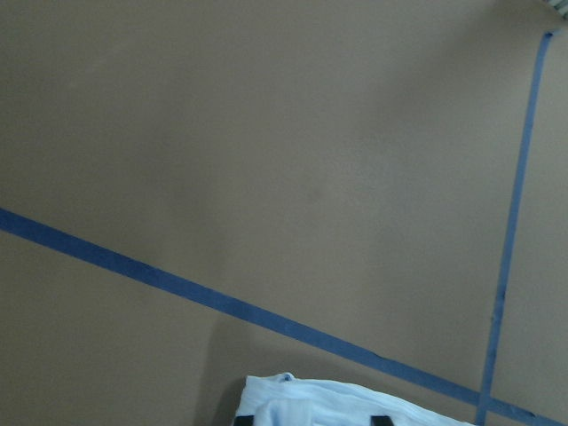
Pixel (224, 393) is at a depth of 23.3 cm.
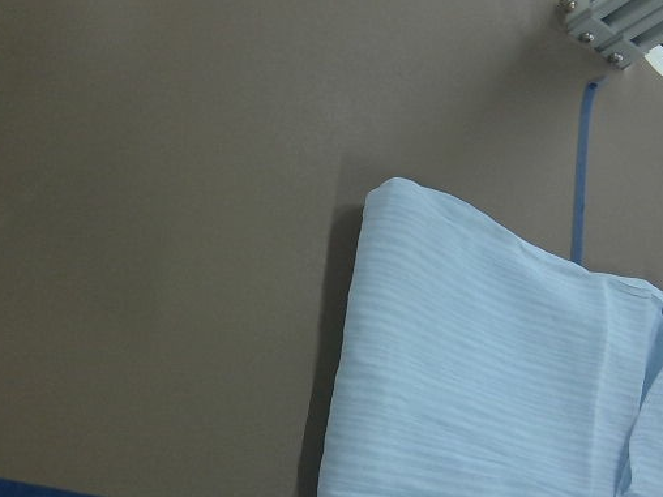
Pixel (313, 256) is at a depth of 31.0 cm.
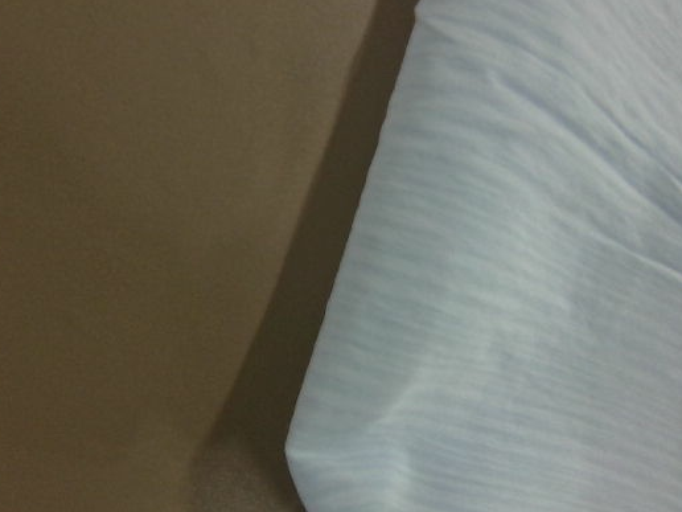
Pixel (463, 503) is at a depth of 17.2 cm.
